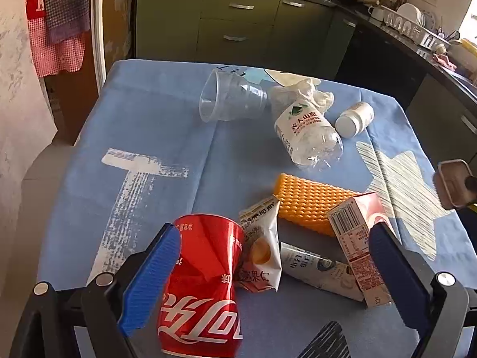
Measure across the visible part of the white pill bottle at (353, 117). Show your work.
Actual size ≈ 4.5 cm
Edge pixels: (347, 108), (362, 131)
Size in pixels = √((362 − 347)² + (131 − 108)²) = 27 px
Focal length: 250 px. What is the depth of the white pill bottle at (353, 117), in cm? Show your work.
Depth = focal length × actual size ÷ size in pixels = 250 × 4.5 ÷ 27 = 41.7 cm
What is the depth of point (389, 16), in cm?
129.7
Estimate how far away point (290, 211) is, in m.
0.260
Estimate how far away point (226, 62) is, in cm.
156.8
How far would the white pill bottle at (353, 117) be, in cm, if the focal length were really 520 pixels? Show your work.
Depth = focal length × actual size ÷ size in pixels = 520 × 4.5 ÷ 27 = 86.7 cm
